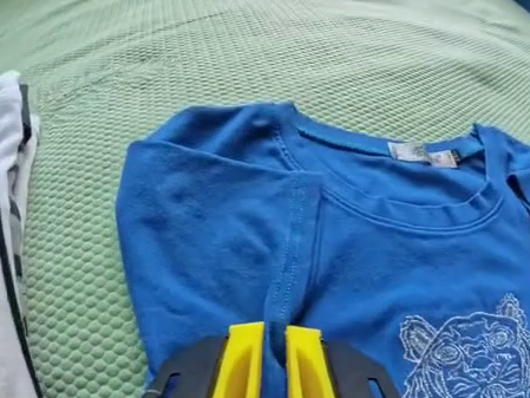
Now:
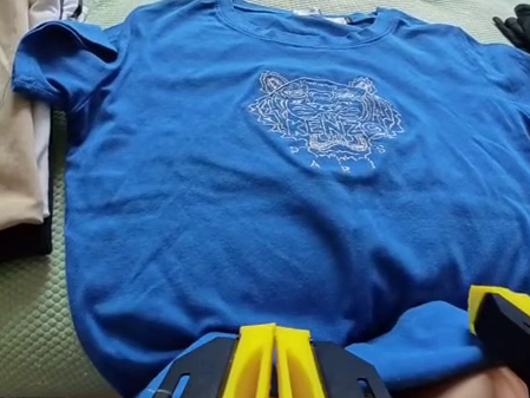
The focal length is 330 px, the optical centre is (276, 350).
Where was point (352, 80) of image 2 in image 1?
[501, 308]
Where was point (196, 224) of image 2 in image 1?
out of view
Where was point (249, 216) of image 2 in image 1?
out of view
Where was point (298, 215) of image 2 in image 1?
out of view
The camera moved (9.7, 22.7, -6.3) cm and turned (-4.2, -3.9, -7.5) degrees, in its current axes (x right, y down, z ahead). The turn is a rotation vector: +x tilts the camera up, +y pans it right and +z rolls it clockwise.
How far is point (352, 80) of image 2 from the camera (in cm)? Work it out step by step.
In image 1: (501, 308)
Lens distortion: too large to triangulate
Depth ~ 24.2 cm
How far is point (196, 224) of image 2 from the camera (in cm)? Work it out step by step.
In image 1: out of view, so can't triangulate
Depth ~ 21.7 cm
